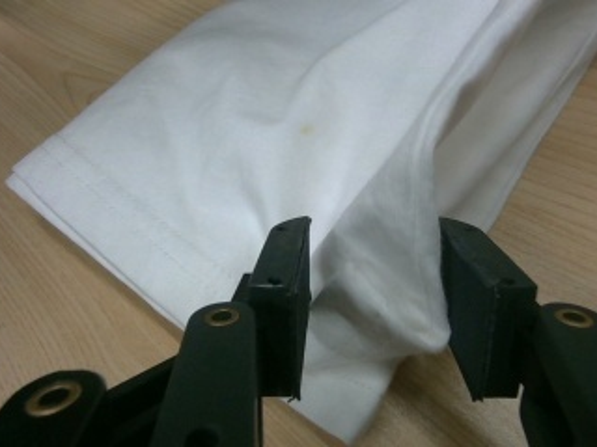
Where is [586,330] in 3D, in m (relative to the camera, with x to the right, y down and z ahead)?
(0.045, 0.017, 0.059)

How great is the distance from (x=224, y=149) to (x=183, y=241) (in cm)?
3.6

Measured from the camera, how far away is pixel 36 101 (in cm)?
22.2

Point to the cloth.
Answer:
(316, 140)

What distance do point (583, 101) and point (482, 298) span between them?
4.77 inches

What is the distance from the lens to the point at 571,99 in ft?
0.474

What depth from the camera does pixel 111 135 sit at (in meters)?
0.168

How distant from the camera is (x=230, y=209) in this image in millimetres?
132

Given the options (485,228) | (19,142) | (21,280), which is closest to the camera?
(485,228)

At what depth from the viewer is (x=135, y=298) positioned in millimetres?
150

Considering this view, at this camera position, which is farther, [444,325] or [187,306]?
[187,306]

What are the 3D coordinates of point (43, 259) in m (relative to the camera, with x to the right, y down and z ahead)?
(-0.100, 0.014, 0.169)

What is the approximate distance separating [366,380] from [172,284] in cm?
7.2

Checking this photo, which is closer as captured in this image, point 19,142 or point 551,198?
point 551,198

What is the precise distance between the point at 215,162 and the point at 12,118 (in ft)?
0.451

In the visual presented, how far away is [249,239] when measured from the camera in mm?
123

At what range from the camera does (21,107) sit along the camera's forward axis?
0.729 feet

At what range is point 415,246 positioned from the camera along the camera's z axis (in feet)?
0.286
